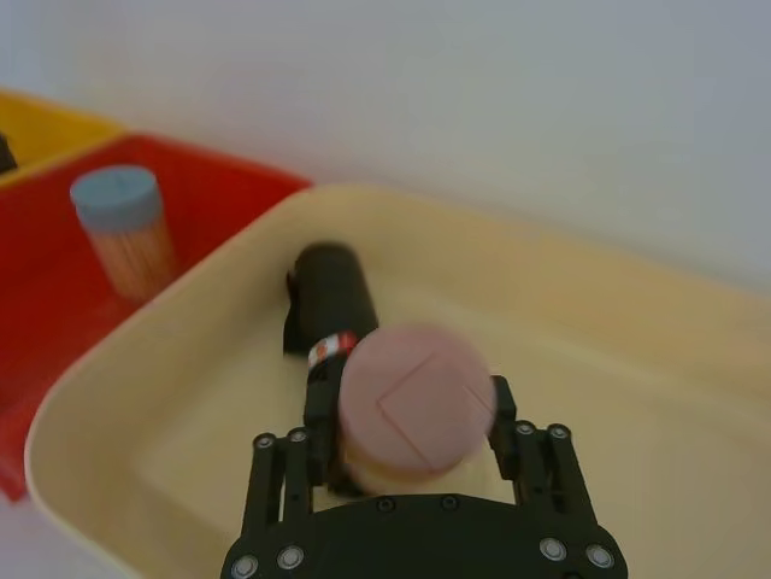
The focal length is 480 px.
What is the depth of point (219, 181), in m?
0.364
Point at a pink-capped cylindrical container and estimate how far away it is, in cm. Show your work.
Location: (410, 404)
Endpoints: (339, 392), (494, 408)
Span in the image = sqrt((494 - 339)**2 + (408 - 392)**2) = 156 px
True span ~ 5.0 cm
Distance from the camera = focal length * true span / span in the image = 480 * 5.0 / 156 = 15.4 cm
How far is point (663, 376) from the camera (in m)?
0.300
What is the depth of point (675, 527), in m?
0.240
